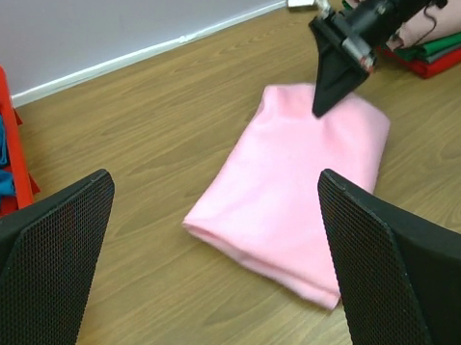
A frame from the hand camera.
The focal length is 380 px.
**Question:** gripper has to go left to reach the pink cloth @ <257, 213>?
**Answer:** nope

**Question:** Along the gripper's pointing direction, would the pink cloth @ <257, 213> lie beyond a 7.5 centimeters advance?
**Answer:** yep

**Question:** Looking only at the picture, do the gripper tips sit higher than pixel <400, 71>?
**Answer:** nope

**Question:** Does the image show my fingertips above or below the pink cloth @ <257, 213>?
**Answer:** above

